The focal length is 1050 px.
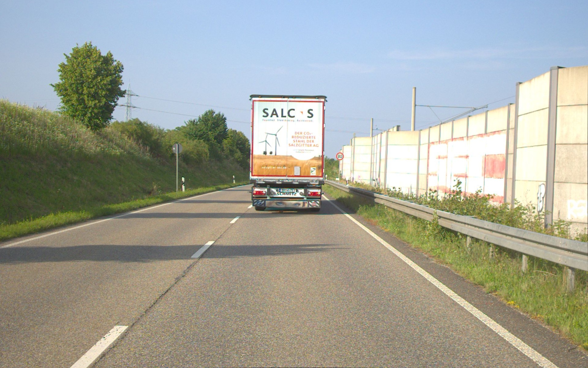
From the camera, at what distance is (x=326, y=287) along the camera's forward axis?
44.4 ft

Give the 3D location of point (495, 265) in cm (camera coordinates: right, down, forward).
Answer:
(298, 124, 1535)

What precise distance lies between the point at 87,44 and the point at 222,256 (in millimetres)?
57695

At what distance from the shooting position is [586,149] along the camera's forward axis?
2708cm

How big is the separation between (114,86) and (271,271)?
5742 cm

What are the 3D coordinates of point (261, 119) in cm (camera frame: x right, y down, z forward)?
(-103, -200, 3501)

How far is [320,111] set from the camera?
3497 centimetres

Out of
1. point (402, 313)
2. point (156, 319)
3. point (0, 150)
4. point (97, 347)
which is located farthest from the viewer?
point (0, 150)

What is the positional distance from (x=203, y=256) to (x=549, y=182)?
14321 millimetres

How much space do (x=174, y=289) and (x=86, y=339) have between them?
387 cm

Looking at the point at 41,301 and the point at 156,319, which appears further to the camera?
the point at 41,301

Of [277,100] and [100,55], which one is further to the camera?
[100,55]

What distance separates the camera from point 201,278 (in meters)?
14.3

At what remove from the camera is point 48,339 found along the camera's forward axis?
9.08 meters

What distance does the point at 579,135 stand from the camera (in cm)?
2743

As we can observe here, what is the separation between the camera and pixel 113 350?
8636 millimetres

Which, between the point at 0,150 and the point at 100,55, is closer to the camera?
the point at 0,150

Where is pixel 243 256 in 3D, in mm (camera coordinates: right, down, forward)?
(-834, 1307, 18205)

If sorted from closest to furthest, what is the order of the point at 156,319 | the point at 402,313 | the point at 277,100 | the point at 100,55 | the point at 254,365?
the point at 254,365
the point at 156,319
the point at 402,313
the point at 277,100
the point at 100,55

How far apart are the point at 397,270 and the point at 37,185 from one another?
2421 centimetres

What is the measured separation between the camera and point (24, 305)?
11046mm

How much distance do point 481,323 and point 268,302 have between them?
2.48 metres

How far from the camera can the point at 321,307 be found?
1156 cm
